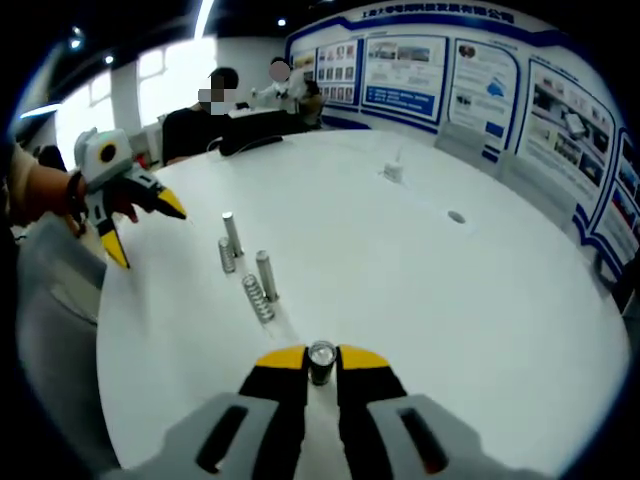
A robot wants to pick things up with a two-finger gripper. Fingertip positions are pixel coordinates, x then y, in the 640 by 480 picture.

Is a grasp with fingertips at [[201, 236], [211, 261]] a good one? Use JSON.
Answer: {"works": false, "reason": "misses"}

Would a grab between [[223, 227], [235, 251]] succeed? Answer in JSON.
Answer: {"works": true}

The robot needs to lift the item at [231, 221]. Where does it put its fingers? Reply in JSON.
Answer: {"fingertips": [[216, 241], [250, 232]]}

